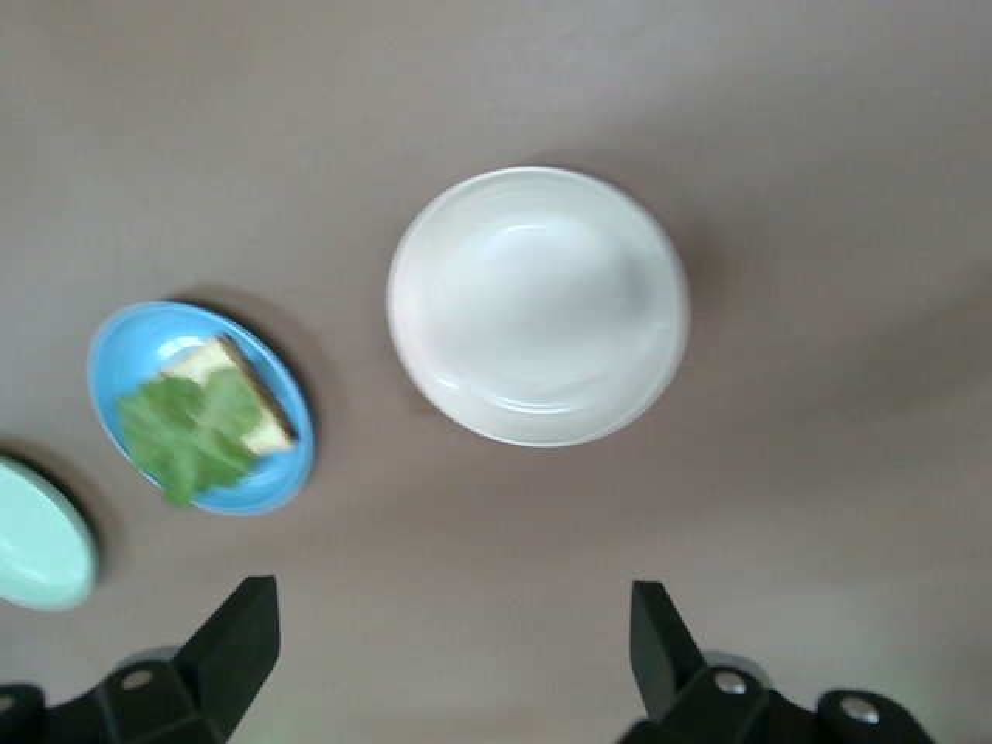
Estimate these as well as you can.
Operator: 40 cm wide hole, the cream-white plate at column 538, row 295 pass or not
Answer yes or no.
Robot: yes
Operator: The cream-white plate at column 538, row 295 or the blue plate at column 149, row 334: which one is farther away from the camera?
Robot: blue plate
